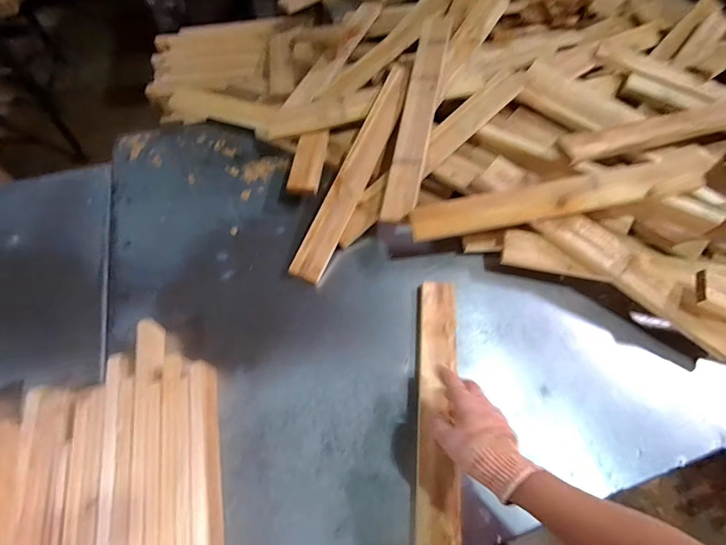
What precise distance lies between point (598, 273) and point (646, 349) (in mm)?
155

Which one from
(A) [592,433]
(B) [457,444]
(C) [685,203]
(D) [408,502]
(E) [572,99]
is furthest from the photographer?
(E) [572,99]

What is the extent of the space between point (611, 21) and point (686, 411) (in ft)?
3.638

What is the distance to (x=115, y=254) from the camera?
2.348ft

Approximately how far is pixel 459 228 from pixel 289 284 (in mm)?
337

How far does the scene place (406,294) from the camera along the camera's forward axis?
675 mm

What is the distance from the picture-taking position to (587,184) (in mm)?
653

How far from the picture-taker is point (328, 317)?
0.654 metres

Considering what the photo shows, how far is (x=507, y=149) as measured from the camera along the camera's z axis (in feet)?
2.442

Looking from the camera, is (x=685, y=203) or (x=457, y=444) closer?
(x=457, y=444)

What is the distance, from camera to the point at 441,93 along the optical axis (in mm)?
780

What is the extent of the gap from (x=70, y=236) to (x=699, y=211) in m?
1.202

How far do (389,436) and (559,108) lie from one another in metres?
0.786

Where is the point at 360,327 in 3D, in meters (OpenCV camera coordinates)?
(-0.005, 0.100, 0.650)

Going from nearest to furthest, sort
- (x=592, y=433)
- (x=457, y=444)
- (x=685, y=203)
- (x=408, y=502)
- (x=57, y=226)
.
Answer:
(x=457, y=444)
(x=408, y=502)
(x=592, y=433)
(x=685, y=203)
(x=57, y=226)

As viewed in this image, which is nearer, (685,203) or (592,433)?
(592,433)

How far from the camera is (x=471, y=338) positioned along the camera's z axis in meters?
0.644

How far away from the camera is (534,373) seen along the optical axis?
2.038 ft

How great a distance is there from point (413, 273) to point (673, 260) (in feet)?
1.559

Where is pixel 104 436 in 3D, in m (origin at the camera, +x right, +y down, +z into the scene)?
(-0.361, 0.229, 0.496)

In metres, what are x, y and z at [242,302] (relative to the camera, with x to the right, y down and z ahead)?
(-0.226, 0.056, 0.671)

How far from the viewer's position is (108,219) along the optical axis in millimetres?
754

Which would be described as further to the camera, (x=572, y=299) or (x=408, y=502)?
(x=572, y=299)
